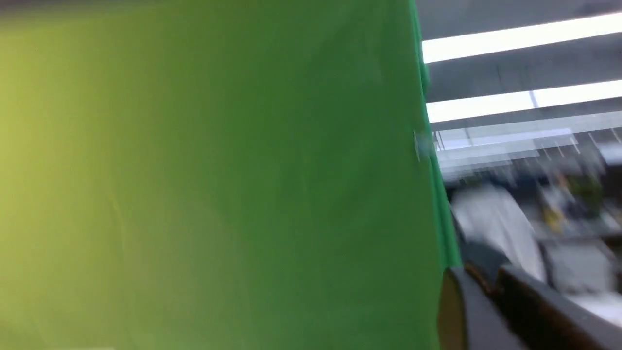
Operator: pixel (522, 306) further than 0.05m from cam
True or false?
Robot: true
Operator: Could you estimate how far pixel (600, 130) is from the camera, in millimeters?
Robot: It's about 2213mm away.
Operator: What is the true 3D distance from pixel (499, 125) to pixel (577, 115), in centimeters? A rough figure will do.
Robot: Best guess: 37cm.
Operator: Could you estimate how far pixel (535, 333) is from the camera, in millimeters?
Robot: Maybe 83mm.
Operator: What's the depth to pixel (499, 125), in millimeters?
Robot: The camera is 2310mm from pixel (499, 125).
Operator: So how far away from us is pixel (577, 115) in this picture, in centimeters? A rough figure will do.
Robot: Pixel (577, 115) sits about 223cm away.
